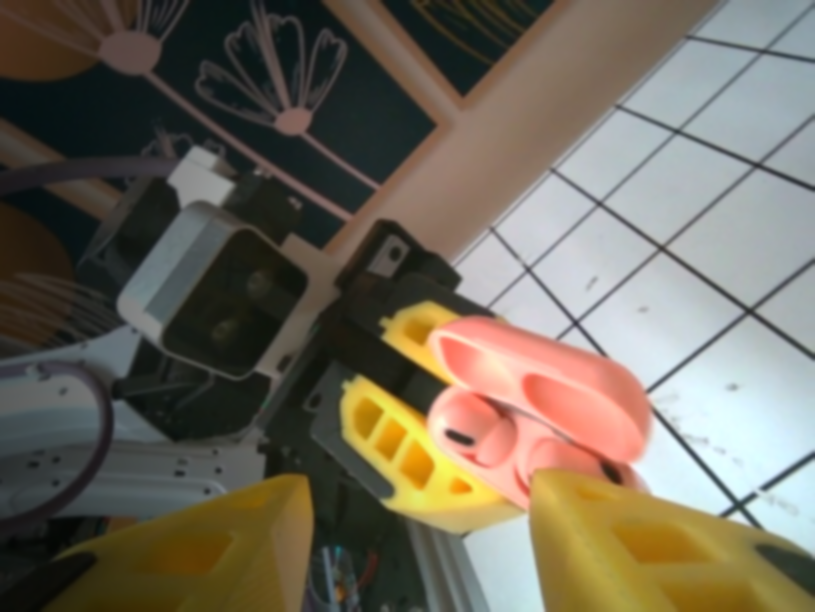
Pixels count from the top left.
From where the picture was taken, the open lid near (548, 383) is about 12 centimeters away.
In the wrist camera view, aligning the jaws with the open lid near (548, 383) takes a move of 3 centimeters right and 1 centimeter up.
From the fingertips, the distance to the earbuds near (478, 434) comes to 4 centimeters.
